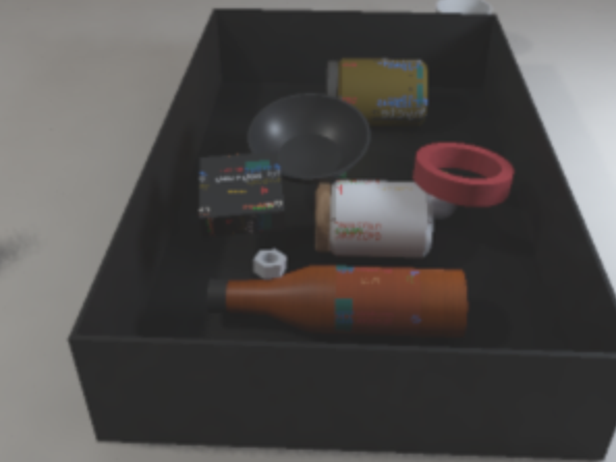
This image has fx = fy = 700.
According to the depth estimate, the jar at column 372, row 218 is 69.0 cm from the camera.
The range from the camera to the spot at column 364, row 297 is 62.4 cm.
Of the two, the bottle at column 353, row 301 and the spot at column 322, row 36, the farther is the spot at column 322, row 36.
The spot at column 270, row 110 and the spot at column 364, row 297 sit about 26.1 cm from each other.
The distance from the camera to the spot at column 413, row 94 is 87.3 cm.
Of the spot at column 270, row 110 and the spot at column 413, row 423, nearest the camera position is the spot at column 413, row 423.
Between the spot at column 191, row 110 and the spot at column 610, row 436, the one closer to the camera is the spot at column 610, row 436.
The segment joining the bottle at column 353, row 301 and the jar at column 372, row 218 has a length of 10.1 cm.
